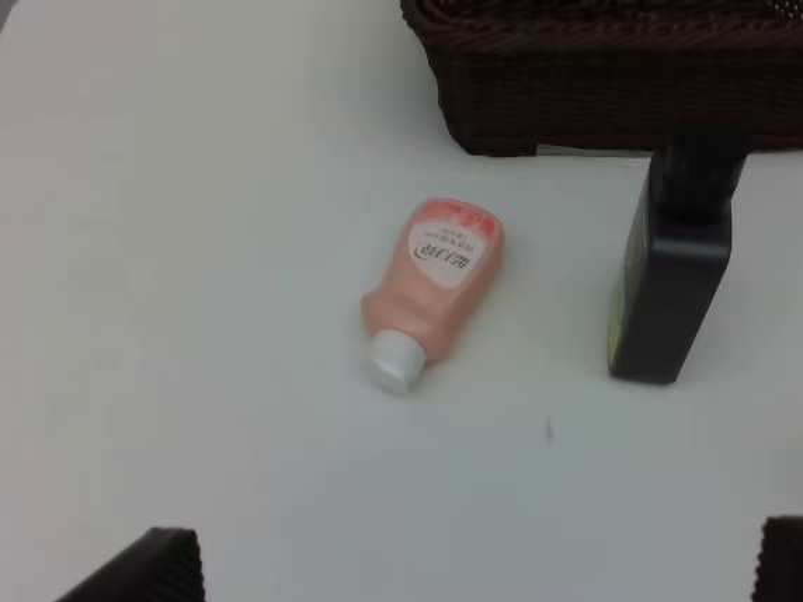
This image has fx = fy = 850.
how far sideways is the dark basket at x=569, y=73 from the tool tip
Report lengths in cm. Right 6.1 cm.
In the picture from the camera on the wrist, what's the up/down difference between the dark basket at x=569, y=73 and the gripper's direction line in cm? Up 2.8 cm.
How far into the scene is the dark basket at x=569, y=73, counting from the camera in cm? 46.7 cm.
